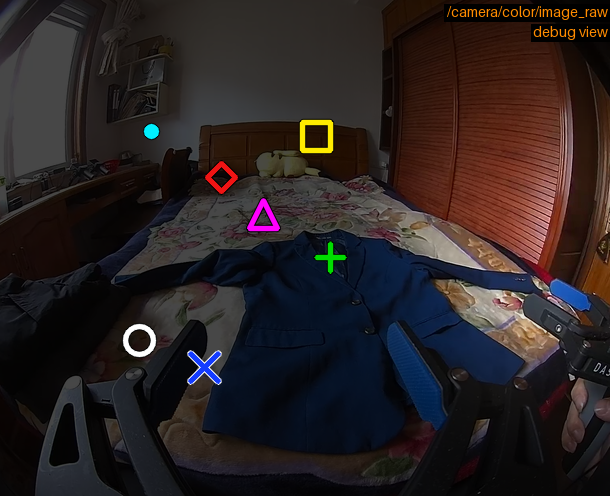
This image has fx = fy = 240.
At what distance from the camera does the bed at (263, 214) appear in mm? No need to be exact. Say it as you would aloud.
Nine hundred seventy-five millimetres
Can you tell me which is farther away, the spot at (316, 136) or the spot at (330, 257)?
The spot at (316, 136)
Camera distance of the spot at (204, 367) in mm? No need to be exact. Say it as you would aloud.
Two hundred ninety-two millimetres
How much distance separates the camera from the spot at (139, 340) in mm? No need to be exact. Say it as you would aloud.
Three hundred fourteen millimetres
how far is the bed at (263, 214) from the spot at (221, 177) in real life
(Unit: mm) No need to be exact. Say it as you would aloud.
Seven hundred thirty-seven millimetres
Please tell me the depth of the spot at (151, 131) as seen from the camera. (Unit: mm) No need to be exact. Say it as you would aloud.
One thousand five hundred three millimetres
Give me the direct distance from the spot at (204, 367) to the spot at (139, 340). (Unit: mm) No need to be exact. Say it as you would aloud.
One hundred thirty-four millimetres
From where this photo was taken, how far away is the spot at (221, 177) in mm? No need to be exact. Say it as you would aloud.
One thousand five hundred ten millimetres
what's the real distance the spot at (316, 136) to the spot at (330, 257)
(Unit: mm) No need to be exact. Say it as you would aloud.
One thousand four hundred three millimetres
